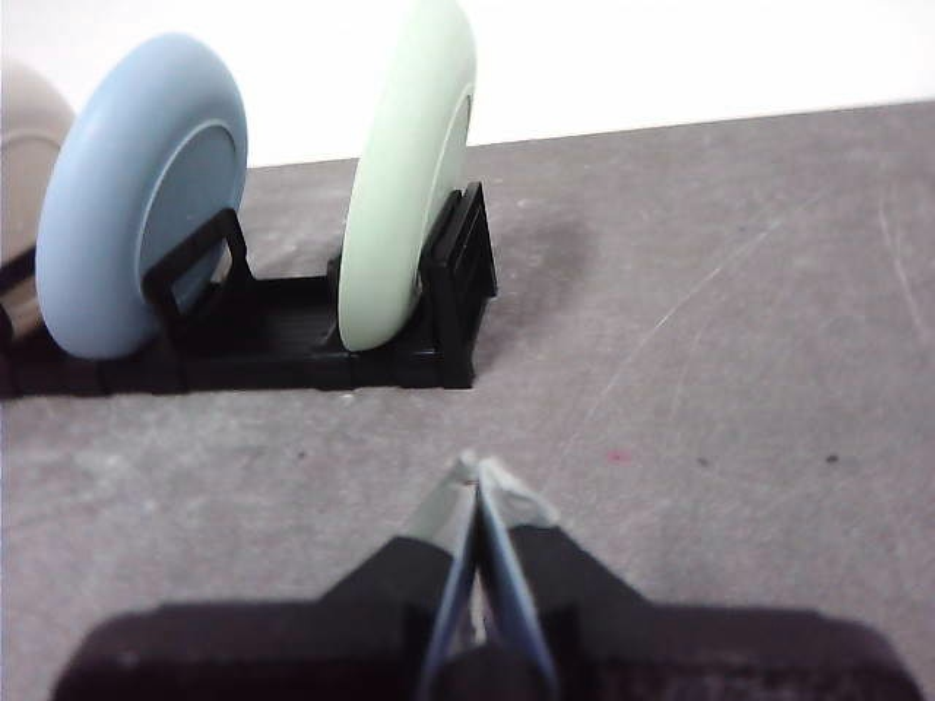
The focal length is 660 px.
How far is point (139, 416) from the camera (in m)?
0.39
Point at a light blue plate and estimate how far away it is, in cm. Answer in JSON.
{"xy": [139, 189], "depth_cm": 33.2}
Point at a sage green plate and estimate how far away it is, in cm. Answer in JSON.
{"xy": [411, 177], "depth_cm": 29.0}
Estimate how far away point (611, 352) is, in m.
0.38
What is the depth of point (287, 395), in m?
0.39
